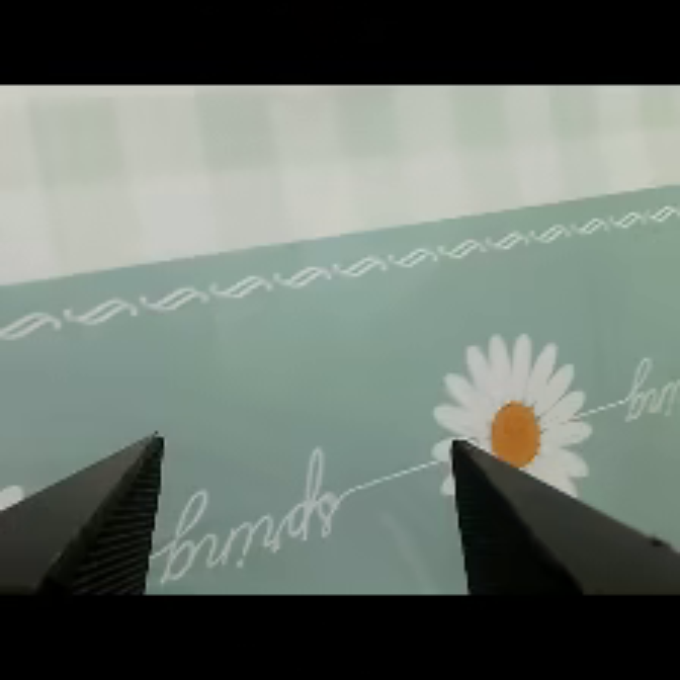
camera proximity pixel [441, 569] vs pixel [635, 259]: Pixel [441, 569]
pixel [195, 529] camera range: 14 inches
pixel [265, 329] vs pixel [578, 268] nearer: Pixel [265, 329]
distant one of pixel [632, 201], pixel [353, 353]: Pixel [632, 201]
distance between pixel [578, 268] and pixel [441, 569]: 8 inches
